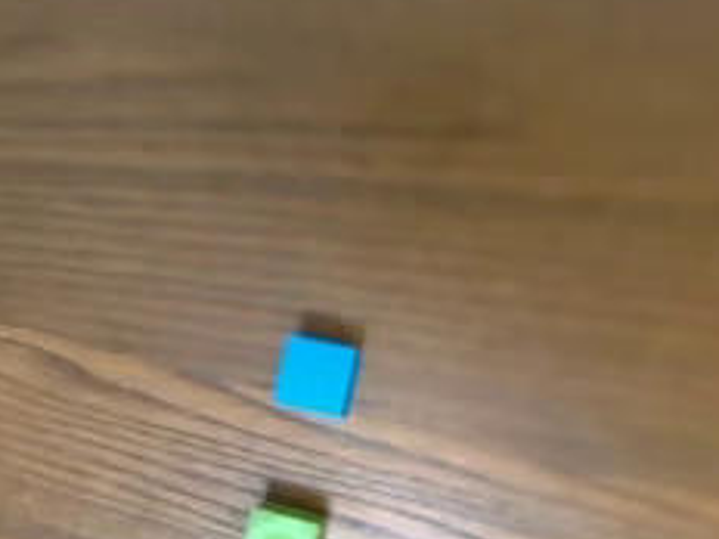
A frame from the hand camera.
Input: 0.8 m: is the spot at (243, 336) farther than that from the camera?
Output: nope
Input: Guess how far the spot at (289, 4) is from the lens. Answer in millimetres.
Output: 409 mm
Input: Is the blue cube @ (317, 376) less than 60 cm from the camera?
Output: yep
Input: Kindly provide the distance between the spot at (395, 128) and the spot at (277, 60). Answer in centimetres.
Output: 5.4 cm
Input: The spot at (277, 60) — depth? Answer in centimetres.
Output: 40.6 cm
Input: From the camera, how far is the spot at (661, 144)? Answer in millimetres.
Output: 389 mm
